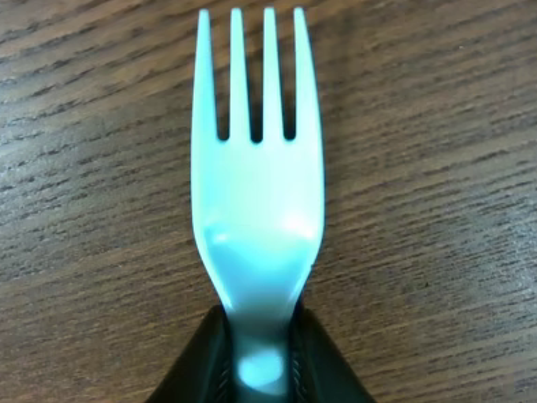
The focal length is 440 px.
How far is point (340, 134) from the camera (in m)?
0.088
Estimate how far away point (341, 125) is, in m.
0.088
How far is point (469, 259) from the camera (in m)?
0.095
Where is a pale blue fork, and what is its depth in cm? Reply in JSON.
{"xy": [256, 179], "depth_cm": 8.6}
